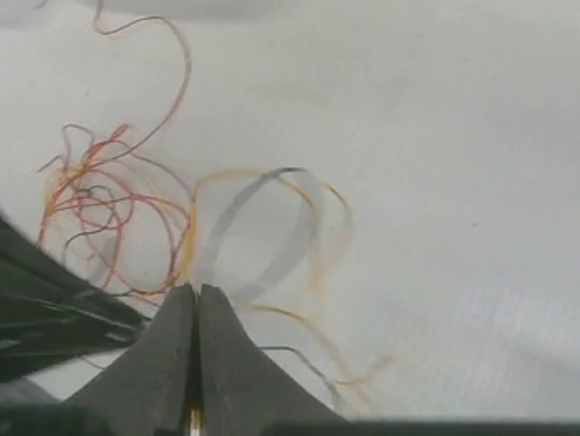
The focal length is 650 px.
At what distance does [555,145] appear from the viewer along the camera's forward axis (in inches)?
17.23

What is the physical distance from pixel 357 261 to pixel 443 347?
8.3cm

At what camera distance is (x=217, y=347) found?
0.327 ft

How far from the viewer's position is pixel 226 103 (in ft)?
1.805

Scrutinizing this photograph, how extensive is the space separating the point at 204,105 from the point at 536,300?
30.4cm

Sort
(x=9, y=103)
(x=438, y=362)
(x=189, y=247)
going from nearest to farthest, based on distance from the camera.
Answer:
(x=438, y=362), (x=189, y=247), (x=9, y=103)

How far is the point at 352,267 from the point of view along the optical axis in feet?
1.555

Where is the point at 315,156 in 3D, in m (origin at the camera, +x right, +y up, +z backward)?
(0.018, 0.048, -0.504)

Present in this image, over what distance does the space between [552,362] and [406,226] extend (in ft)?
0.408

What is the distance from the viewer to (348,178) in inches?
19.29

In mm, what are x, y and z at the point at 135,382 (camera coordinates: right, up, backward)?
(-21, -22, -84)

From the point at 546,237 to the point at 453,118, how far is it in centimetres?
10.3

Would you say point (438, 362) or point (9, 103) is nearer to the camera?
point (438, 362)

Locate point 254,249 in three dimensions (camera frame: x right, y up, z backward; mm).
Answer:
(-29, -24, -509)

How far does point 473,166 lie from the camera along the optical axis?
455 millimetres

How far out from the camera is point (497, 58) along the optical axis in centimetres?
46.5

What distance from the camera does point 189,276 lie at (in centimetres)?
52.8

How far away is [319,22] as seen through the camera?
52.9 centimetres

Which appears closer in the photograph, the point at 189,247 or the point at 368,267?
the point at 368,267

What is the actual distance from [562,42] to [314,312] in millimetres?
246

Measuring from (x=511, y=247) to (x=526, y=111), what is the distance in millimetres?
91

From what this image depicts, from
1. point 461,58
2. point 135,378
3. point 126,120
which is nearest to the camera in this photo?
point 135,378
